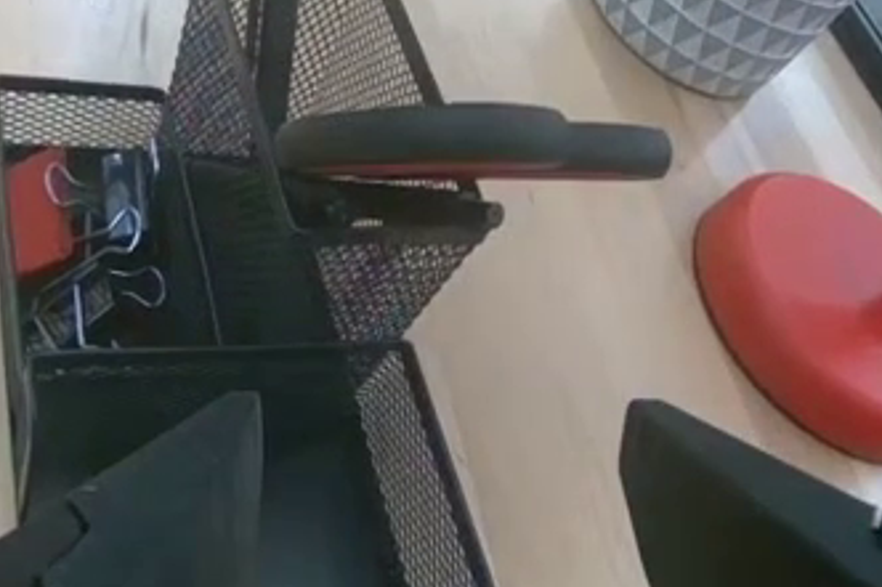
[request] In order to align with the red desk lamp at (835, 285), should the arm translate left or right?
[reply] right
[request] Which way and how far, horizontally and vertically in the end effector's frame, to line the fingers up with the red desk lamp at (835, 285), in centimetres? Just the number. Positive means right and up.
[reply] (19.8, -6.9)
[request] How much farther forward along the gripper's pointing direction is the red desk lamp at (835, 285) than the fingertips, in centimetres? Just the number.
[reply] 26.7
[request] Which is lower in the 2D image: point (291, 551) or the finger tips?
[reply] point (291, 551)
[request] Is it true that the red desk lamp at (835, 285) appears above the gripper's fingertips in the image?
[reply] yes
